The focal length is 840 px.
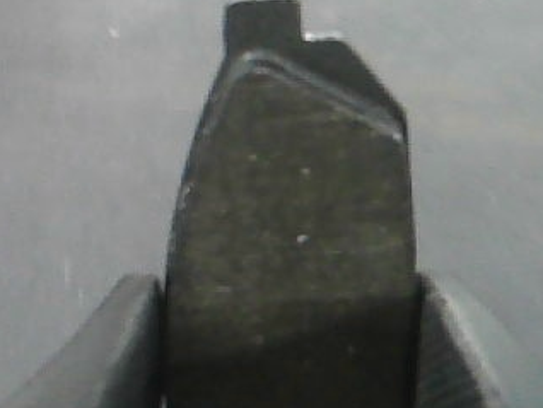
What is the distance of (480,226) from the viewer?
41.2 centimetres

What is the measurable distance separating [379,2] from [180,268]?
52.4cm

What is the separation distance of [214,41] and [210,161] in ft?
1.537

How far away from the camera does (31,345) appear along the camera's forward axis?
1.151ft

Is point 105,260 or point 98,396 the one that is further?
point 105,260

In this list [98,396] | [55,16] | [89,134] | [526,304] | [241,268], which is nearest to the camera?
[98,396]

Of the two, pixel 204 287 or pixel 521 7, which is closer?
pixel 204 287

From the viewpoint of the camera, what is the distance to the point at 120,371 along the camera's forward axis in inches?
3.12

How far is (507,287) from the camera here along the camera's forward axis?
39.0cm

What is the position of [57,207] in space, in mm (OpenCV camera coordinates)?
(-116, 1, 461)

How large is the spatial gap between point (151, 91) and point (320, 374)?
430 millimetres

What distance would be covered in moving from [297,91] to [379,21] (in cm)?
49.5

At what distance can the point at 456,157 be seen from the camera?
0.486 m

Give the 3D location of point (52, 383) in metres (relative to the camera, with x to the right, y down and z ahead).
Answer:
(-0.020, 0.016, 0.080)

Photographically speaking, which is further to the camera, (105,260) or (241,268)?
(105,260)

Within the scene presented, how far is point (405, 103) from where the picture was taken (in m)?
0.524

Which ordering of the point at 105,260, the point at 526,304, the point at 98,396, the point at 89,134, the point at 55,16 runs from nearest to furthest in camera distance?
the point at 98,396
the point at 526,304
the point at 105,260
the point at 89,134
the point at 55,16

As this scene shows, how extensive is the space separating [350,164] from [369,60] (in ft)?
1.475

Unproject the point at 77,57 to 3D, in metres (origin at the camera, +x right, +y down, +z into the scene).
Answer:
(-0.131, -0.099, 0.562)

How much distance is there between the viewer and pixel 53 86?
0.538m

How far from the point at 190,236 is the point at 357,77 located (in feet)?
0.116

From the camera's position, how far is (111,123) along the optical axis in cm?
51.2

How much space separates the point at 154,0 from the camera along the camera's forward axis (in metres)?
0.614
